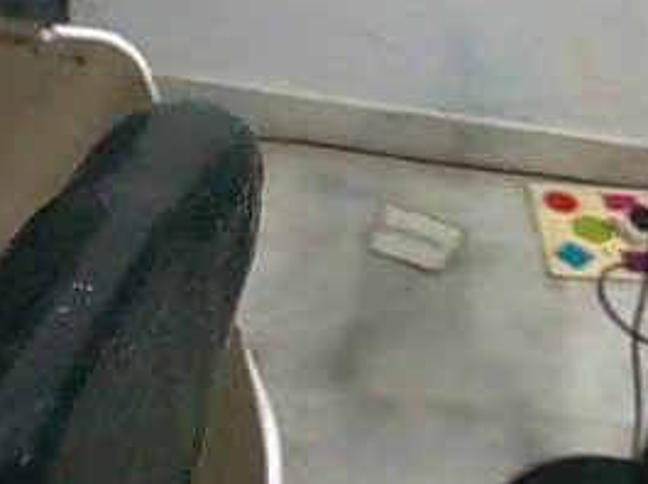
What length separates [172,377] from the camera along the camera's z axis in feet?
0.27

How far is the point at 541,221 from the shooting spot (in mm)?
1375

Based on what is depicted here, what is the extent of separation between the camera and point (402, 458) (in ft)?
3.49

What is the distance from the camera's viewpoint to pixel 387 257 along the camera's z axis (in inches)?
51.32

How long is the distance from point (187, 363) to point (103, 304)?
17 millimetres

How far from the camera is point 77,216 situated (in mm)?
76

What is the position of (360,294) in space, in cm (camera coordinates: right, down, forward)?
(4.8, 6.4, 125.1)

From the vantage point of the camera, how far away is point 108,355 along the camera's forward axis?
68 millimetres

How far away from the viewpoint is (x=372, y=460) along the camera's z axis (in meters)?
1.06

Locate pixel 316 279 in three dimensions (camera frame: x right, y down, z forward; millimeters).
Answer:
(-6, 46, 1267)

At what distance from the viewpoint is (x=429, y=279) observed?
127.3cm

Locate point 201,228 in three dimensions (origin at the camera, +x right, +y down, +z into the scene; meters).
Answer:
(-0.010, -0.001, 0.084)

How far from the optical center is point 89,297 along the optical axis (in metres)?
0.07
